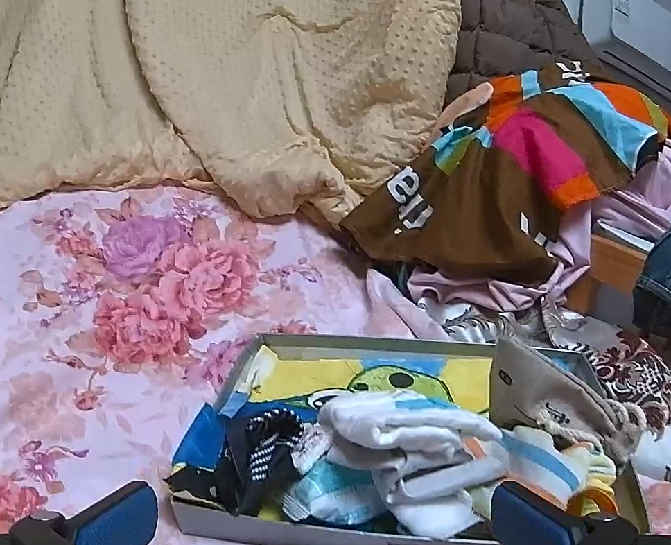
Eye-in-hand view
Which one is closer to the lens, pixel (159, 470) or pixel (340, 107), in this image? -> pixel (159, 470)
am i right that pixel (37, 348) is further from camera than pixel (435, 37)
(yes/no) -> No
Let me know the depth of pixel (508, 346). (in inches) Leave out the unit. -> 15.4
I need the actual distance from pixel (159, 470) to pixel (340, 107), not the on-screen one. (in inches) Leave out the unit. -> 30.3
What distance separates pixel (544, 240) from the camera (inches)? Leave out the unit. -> 26.4
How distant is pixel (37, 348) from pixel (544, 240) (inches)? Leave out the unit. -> 25.2
